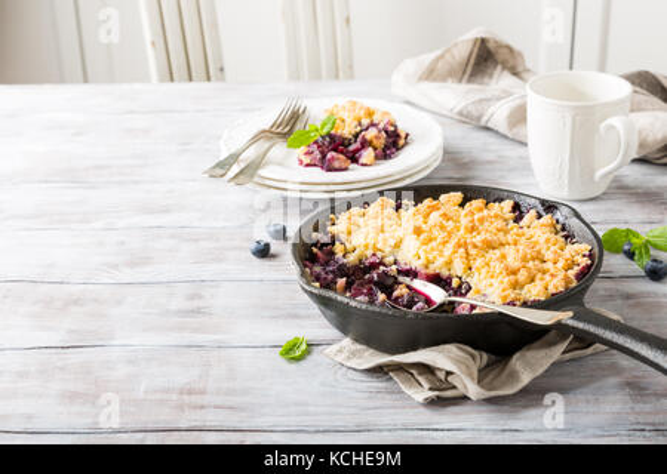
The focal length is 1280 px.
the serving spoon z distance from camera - 91 cm.
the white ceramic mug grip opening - 12 cm.
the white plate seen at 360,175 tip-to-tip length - 21 cm.
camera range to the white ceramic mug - 115 cm.
